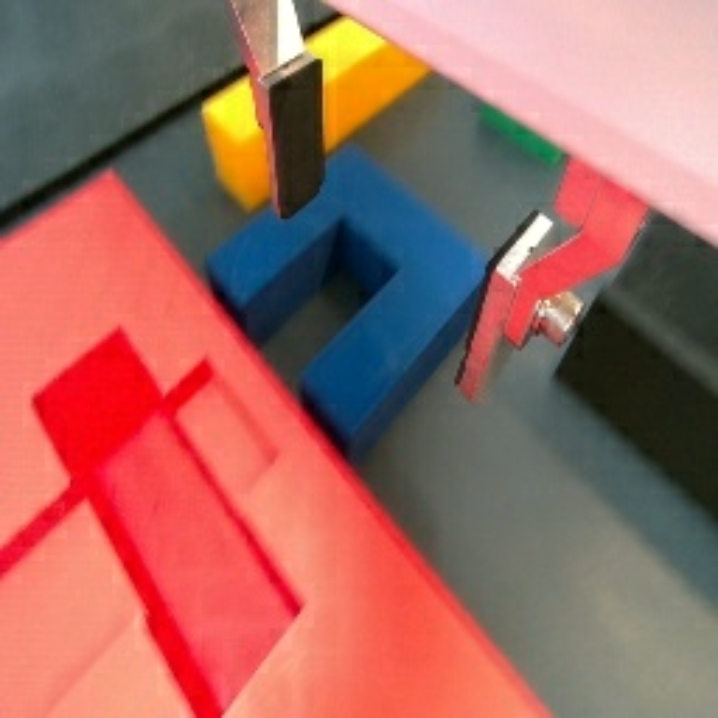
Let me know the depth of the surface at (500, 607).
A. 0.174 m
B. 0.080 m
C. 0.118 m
A.
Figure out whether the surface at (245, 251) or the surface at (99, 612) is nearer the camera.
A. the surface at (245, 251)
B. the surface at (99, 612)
B.
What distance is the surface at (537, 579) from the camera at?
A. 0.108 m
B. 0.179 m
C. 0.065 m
B.
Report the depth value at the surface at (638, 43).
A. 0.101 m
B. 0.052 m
B.
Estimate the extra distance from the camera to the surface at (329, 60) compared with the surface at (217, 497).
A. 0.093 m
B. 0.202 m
A.
